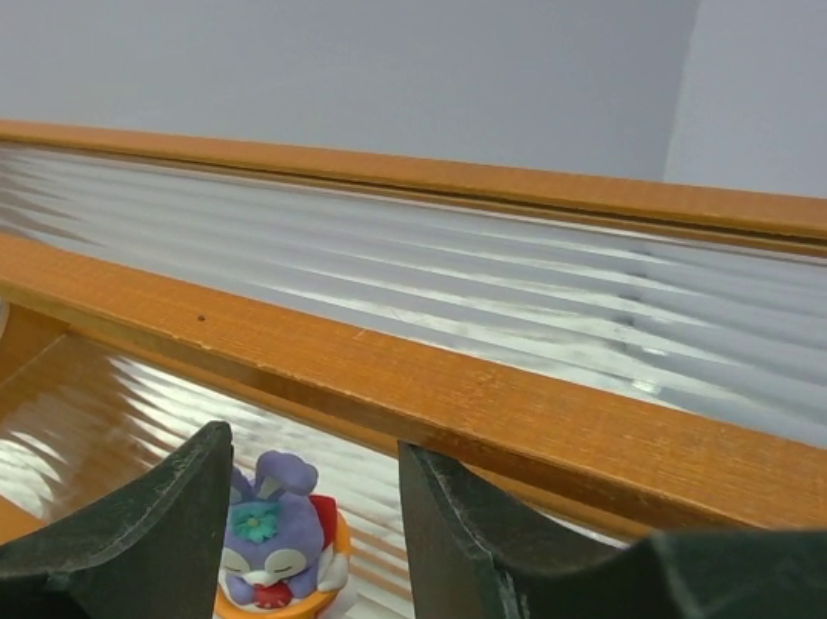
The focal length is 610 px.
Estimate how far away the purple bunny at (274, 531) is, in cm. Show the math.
Actual span ≈ 4.9 cm
Edges: (266, 606), (284, 453)
Apparent span = √((284 - 266)² + (606 - 453)²) = 154 px
Depth = focal length · actual span / apparent span = 610 · 4.9 / 154 = 19.4 cm
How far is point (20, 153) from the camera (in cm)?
27.5
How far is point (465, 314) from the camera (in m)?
0.14
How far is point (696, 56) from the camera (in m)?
0.46
